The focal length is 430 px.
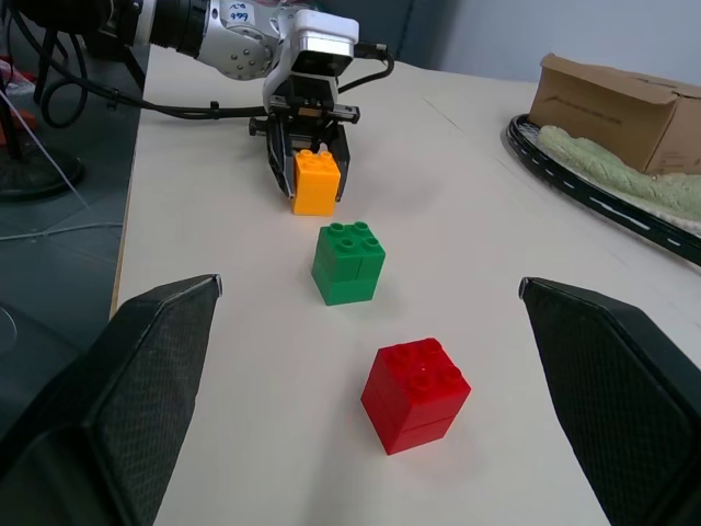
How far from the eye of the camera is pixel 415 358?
0.588 ft

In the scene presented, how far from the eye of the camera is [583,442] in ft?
0.25

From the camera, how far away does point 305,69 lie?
32.8 cm

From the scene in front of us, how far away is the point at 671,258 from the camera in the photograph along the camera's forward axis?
15.09 inches

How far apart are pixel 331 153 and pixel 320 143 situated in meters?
0.04

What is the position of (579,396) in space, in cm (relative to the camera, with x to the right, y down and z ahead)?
(4.2, 2.4, 7.7)

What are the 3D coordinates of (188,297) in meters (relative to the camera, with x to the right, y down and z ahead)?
(-0.030, 0.007, 0.083)

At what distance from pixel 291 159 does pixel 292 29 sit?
9.3 centimetres

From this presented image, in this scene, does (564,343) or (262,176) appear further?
(262,176)

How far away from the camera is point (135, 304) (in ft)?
0.24

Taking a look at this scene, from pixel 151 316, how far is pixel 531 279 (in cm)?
7.8

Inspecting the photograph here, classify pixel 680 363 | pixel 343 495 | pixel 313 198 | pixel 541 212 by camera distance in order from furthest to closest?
pixel 541 212, pixel 313 198, pixel 343 495, pixel 680 363

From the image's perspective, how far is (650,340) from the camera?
0.214 ft

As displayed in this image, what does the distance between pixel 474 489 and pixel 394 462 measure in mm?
34

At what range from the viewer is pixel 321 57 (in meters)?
0.31

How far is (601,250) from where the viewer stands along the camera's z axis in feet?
1.22

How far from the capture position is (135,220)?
0.918 feet

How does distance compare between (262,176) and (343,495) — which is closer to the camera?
(343,495)

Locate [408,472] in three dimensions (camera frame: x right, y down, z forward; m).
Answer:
(0.027, 0.089, 0.179)

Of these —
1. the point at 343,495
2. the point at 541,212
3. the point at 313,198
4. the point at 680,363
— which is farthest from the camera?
the point at 541,212

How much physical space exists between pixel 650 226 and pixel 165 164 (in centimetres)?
42.7

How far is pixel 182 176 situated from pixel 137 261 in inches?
4.13
